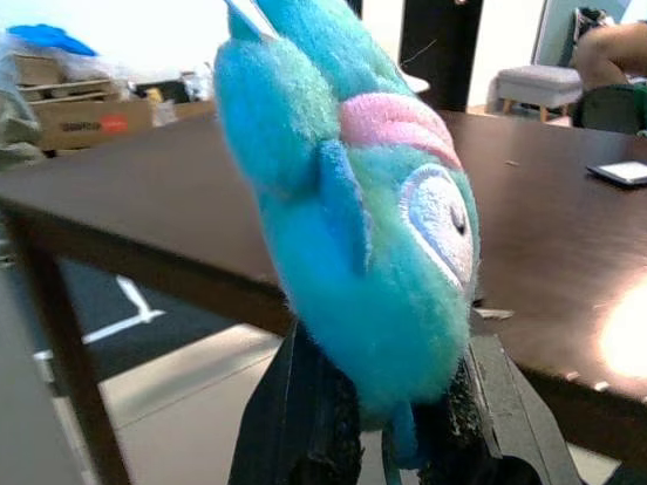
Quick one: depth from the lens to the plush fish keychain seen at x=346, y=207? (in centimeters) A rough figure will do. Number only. 6
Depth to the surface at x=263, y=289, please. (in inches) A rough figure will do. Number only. 14
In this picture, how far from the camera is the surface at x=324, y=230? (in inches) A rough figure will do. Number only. 3
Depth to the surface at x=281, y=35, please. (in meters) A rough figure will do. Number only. 0.08
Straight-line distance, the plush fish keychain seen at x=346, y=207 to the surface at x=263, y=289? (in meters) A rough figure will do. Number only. 0.30
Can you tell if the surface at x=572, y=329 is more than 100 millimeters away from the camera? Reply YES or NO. YES
